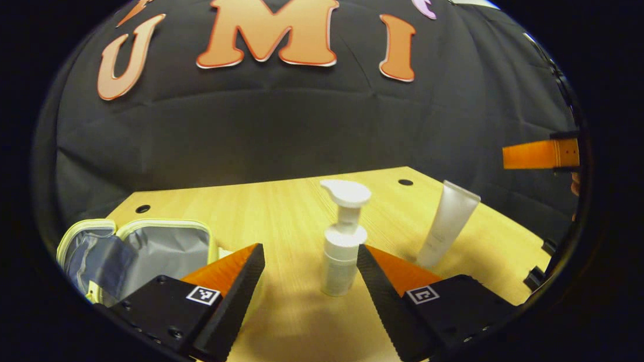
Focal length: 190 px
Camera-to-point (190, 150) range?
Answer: The depth is 46.0cm.
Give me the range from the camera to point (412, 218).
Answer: About 42.6cm from the camera.
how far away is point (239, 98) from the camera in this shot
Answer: Roughly 42.4cm from the viewpoint.
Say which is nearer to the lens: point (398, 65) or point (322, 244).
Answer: Point (322, 244) is in front.
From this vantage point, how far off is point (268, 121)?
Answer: I'd estimate 49.4cm.
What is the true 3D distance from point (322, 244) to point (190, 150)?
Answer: 48.2cm or so.
